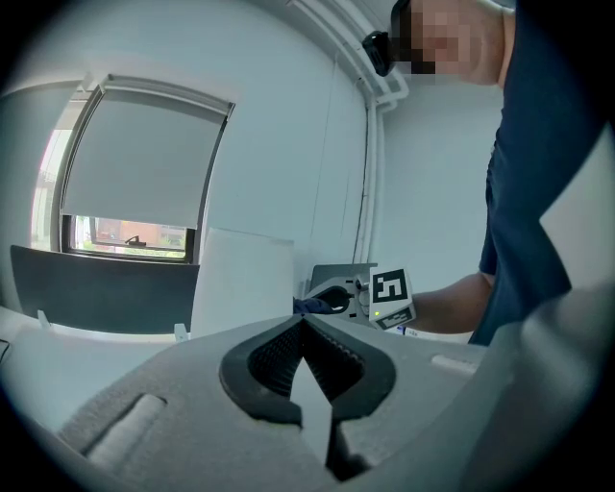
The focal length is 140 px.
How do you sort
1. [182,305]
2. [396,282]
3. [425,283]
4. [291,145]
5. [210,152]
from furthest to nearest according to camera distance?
[425,283] > [291,145] > [210,152] > [182,305] > [396,282]

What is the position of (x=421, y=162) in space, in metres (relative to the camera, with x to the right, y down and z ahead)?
(1.027, -0.738, 1.007)

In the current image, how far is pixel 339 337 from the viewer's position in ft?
0.223

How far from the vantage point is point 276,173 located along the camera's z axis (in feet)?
2.155

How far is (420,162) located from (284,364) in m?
1.617

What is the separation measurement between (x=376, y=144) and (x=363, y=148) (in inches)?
6.36

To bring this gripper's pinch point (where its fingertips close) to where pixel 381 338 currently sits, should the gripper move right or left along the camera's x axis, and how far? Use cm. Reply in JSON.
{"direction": "right", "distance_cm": 3.1}

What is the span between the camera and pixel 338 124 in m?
0.901

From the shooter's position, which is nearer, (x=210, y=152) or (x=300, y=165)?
(x=210, y=152)

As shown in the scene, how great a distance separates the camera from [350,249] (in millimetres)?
1130

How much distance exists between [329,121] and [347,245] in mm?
929

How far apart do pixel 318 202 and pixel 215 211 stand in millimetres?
572

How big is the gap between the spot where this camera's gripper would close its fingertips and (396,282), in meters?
0.150

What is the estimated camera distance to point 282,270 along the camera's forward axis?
0.190m

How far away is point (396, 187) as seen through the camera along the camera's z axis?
1.163m

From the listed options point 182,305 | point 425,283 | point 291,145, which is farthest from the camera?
point 425,283

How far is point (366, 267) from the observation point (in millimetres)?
1106

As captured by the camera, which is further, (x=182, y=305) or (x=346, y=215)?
(x=346, y=215)

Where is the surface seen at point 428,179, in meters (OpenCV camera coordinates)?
(1.040, -0.564, 0.976)

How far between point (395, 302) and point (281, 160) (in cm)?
74.6

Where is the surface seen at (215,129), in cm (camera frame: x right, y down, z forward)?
(-46.4, -58.5, 54.6)

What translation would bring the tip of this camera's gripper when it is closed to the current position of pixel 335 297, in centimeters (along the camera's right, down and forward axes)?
(4.9, 5.3, 16.7)

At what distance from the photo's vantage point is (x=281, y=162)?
0.667 meters

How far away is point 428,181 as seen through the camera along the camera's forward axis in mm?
977

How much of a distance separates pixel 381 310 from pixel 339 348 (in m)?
0.156

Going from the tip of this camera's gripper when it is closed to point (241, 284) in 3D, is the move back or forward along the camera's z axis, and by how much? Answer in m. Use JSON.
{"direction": "forward", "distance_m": 0.052}
